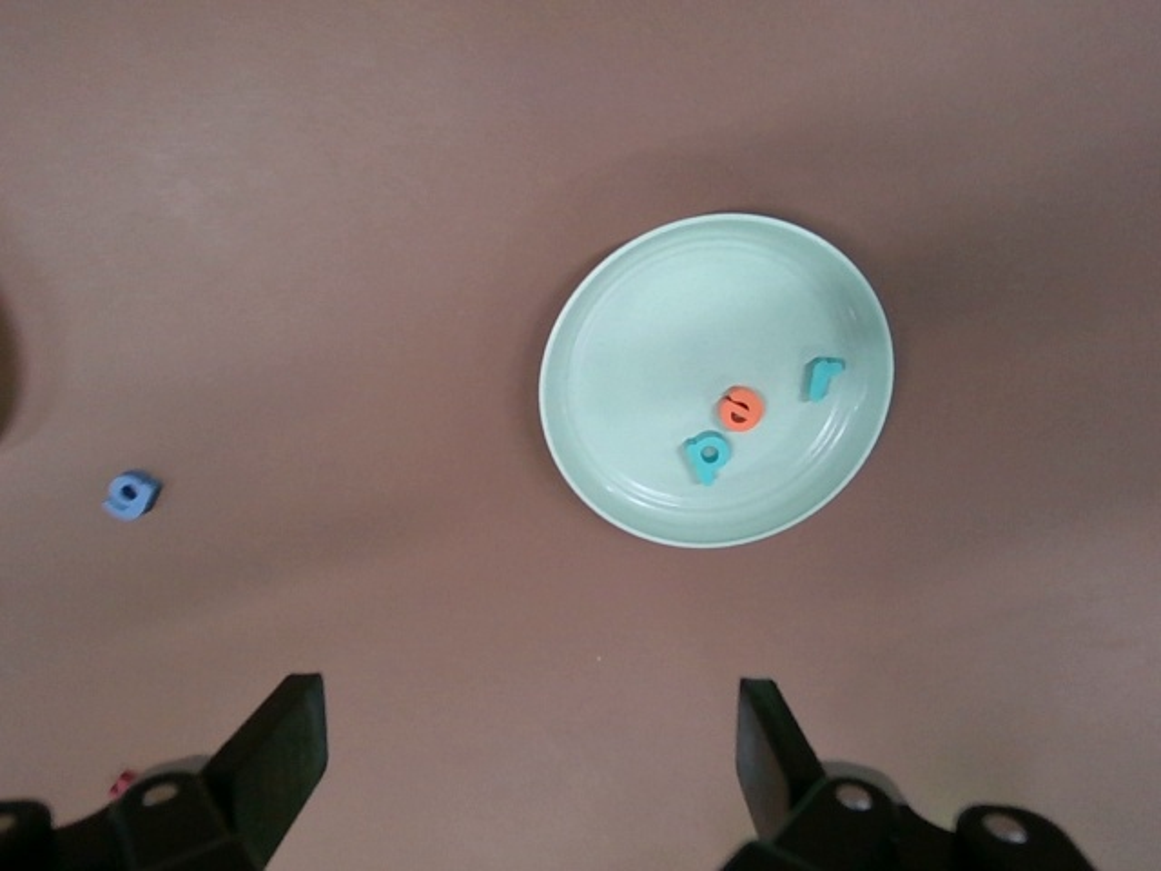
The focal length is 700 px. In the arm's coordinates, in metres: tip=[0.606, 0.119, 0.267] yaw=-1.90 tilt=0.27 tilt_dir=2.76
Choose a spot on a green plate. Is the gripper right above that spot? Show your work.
Green plate: pixel (717, 383)
Where the gripper would land: (567, 372)
Offset right in the image ≈ 0.087 m
Offset up in the image ≈ -0.010 m
Image right, in the arm's axes = (cos(yaw), sin(yaw)) = (cos(-1.90), sin(-1.90)) = (-0.323, -0.946)
Image up, in the arm's axes = (-sin(yaw), cos(yaw)) = (0.946, -0.323)
Move = offset right × image right + offset up × image up = 0.087 × (-0.323, -0.946) + (-0.010) × (0.946, -0.323) = (-0.038, -0.079) m
New position = tip + move = (0.606, 0.119) + (-0.038, -0.079) = (0.568, 0.040) m
Distance to move = √((-0.038)² + (-0.079)²) = 0.088 m
Lined up (within 0.02 m)? 0.088 ≥ 0.02, so no
